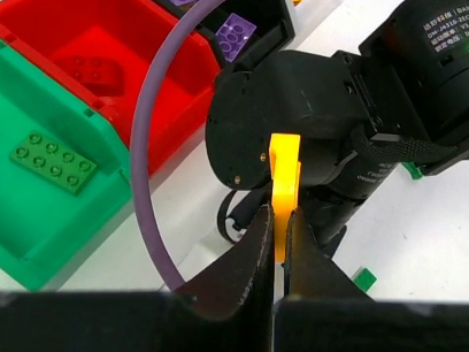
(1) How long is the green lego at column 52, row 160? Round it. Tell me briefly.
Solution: 0.06 meters.
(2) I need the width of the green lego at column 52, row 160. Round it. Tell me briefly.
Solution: Around 0.03 meters across.
